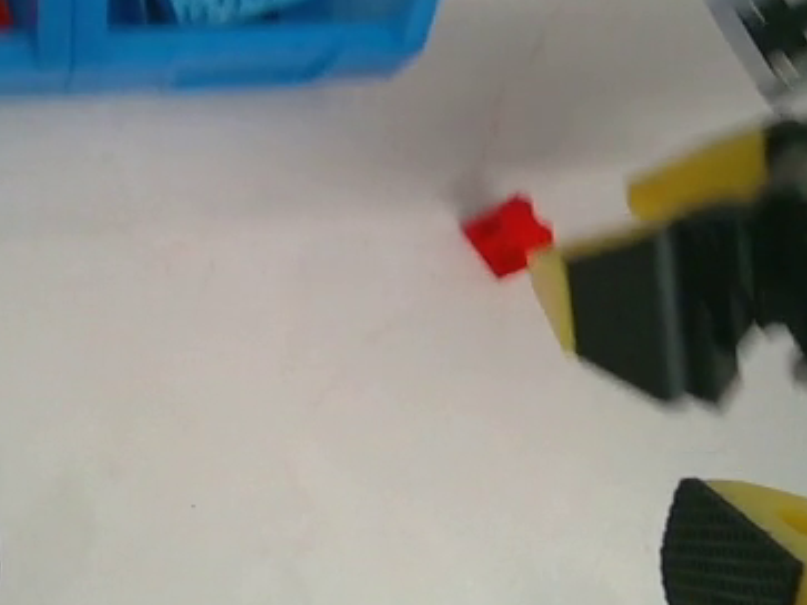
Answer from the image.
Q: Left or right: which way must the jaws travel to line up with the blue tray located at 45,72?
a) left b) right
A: a)
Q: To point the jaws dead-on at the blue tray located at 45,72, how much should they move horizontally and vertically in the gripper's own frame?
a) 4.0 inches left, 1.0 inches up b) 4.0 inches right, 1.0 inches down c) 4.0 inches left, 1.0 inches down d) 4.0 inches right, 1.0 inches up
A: c)
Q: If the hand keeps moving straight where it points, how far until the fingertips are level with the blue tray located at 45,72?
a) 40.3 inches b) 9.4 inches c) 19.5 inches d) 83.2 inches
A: b)
